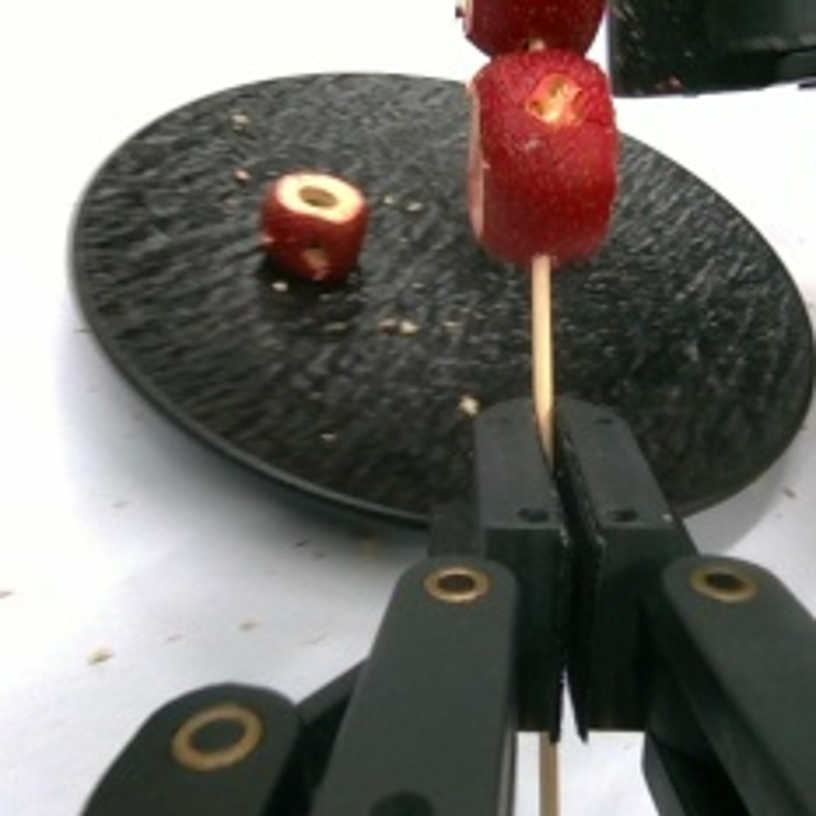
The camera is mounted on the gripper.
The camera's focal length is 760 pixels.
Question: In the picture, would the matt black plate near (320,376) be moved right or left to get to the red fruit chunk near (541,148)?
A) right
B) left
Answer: A) right

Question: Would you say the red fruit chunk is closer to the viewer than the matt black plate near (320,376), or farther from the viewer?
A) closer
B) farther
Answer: A) closer

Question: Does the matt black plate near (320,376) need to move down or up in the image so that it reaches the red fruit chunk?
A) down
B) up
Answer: B) up

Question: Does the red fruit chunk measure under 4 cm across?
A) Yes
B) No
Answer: A) Yes

